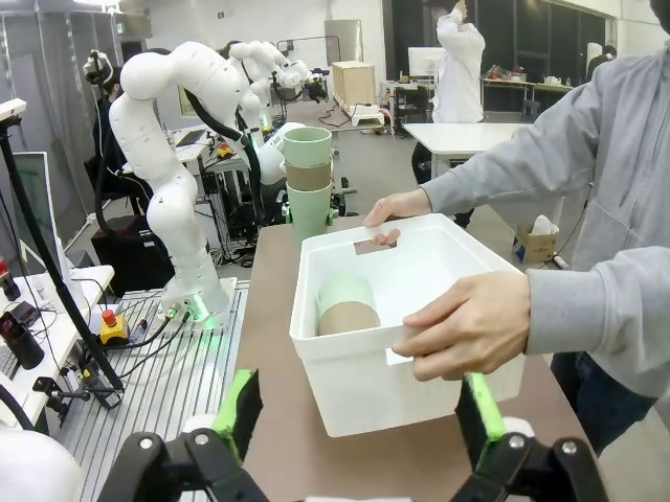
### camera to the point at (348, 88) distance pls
2.19 metres.

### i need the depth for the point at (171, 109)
3.21 metres.

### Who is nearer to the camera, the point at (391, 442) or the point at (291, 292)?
The point at (391, 442).

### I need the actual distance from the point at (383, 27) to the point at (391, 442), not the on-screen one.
4.88 metres.

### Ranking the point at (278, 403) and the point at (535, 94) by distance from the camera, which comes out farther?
The point at (535, 94).

